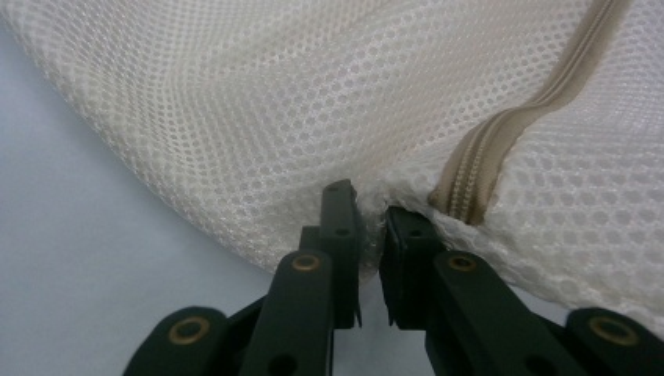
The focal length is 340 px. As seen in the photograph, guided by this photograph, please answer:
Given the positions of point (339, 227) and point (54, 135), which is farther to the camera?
point (54, 135)

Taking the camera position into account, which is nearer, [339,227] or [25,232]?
[339,227]

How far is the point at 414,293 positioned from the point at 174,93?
0.340 feet

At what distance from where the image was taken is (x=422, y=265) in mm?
73

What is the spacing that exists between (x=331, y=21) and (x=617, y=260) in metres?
0.121

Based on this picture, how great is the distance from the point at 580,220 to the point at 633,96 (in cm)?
10.3

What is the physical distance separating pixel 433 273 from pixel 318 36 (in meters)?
0.102

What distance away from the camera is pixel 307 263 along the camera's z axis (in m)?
0.070

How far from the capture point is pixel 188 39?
132 millimetres

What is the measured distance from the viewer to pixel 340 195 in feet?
0.309

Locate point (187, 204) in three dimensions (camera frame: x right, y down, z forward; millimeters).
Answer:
(-42, 5, 98)

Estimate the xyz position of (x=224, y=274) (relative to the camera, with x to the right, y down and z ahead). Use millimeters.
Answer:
(-33, 26, 103)

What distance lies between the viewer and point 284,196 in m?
0.101

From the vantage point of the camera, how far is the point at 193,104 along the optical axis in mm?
116

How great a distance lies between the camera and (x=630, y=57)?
0.140 meters

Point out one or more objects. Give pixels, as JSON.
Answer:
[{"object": "mesh", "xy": [274, 94]}]

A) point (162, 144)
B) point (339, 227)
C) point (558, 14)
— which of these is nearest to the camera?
point (339, 227)

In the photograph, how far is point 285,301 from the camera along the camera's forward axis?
6.0 centimetres
